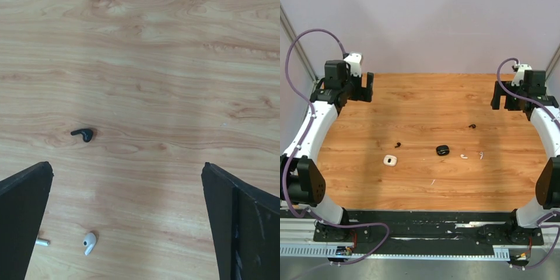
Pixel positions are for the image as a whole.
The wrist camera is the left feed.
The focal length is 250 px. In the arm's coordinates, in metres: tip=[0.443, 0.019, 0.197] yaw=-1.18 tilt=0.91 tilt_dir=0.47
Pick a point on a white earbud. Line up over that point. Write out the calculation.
White earbud: pixel (88, 242)
Where the gripper would land: (144, 156)
Gap right in the picture ≈ -0.073 m
Gap up in the picture ≈ -0.115 m
Picture right, in the arm's axes = (cos(yaw), sin(yaw)) = (cos(-1.18), sin(-1.18)) = (0.381, -0.925)
Picture up, in the arm's axes = (-sin(yaw), cos(yaw)) = (0.925, 0.381)
Move = gap right × picture right + gap up × picture up = -0.073 × (0.381, -0.925) + (-0.115) × (0.925, 0.381) = (-0.134, 0.024) m
New position = tip + move = (0.443, 0.019) + (-0.134, 0.024) = (0.309, 0.043) m
Distance to move = √((-0.134)² + 0.024²) = 0.136 m
Already lined up (within 0.02 m)? 0.136 ≥ 0.02, so no
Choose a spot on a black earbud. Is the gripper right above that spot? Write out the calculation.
Black earbud: pixel (84, 135)
Where the gripper would land: (144, 156)
Gap right in the picture ≈ -0.077 m
Gap up in the picture ≈ 0.028 m
Picture right, in the arm's axes = (cos(yaw), sin(yaw)) = (cos(-1.18), sin(-1.18)) = (0.381, -0.925)
Picture up, in the arm's axes = (-sin(yaw), cos(yaw)) = (0.925, 0.381)
Move = gap right × picture right + gap up × picture up = -0.077 × (0.381, -0.925) + 0.028 × (0.925, 0.381) = (-0.003, 0.082) m
New position = tip + move = (0.443, 0.019) + (-0.003, 0.082) = (0.440, 0.101) m
Distance to move = √((-0.003)² + 0.082²) = 0.082 m
Lined up (within 0.02 m)? 0.082 ≥ 0.02, so no
